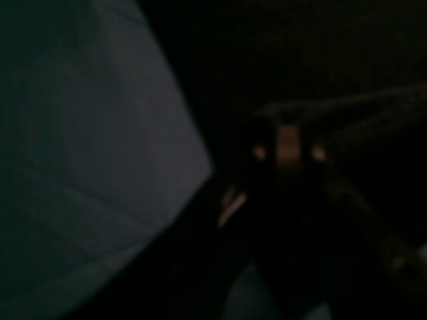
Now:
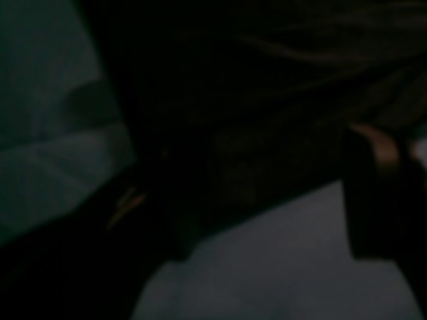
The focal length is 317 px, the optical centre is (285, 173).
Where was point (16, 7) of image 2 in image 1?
[154, 123]
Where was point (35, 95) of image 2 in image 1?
[172, 193]
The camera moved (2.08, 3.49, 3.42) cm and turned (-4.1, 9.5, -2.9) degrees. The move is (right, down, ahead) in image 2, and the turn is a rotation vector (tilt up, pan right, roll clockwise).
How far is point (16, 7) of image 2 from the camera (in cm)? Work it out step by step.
In image 1: (154, 123)
Lens distortion: too large to triangulate
Depth by eye ≈ 17.3 cm
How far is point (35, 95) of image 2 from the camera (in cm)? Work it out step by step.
In image 1: (172, 193)
Lens distortion: small
Without the rotation = (172, 193) rotated by (4.1, -9.5, 2.9) degrees = (108, 163)
Disparity in x = 108 - 35 = 73 px
Pixels from centre = 108 - 285 = -177 px
Depth = (focal length * move right - pixels from centre * move ahead) / disparity = (317 * 2.08 - (-177) * 3.42) / 73 = (659.36 - (-605.34)) / 73 = 1264.7 / 73 = 17.3 cm
